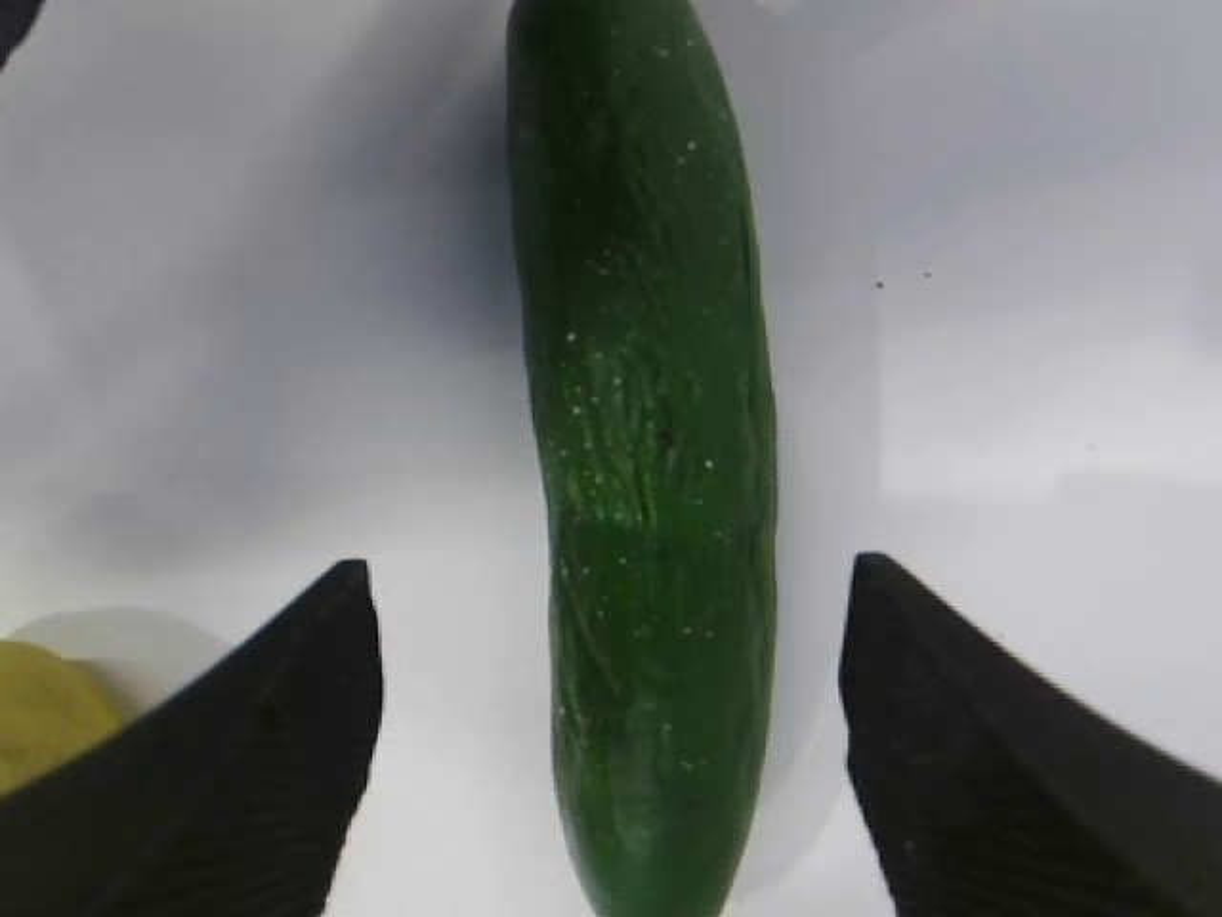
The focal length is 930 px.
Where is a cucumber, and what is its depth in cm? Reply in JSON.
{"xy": [648, 440], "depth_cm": 15.4}
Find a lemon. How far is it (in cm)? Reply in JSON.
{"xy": [48, 713], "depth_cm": 17.1}
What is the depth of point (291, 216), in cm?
19.4
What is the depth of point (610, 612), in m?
0.156
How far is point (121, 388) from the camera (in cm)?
19.1
